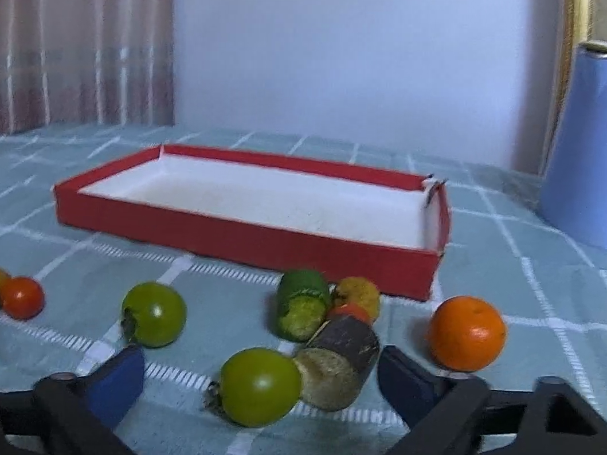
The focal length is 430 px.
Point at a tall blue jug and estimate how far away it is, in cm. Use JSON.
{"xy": [595, 192], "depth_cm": 35.7}
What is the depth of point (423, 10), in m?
0.927
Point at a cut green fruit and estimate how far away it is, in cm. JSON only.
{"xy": [302, 298], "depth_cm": 22.0}
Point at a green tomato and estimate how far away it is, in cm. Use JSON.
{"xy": [152, 308], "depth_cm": 20.6}
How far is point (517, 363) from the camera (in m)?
0.207
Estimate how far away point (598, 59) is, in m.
0.314
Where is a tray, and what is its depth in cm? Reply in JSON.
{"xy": [280, 212], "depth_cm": 38.4}
